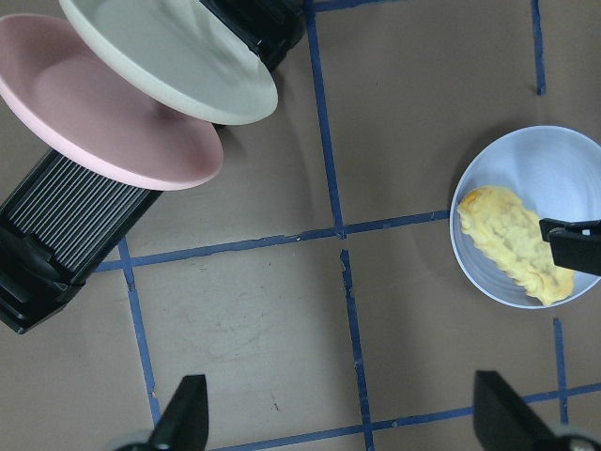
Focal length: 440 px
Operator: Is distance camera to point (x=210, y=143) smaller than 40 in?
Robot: yes
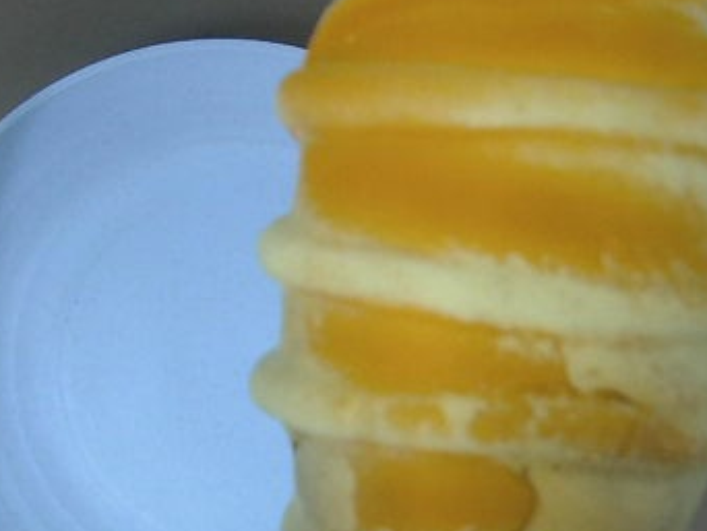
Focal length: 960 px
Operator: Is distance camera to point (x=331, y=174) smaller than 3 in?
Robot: no
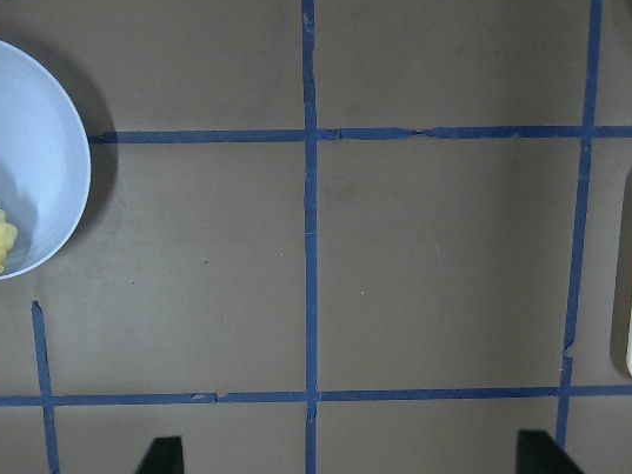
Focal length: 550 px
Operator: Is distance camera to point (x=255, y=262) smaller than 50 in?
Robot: yes
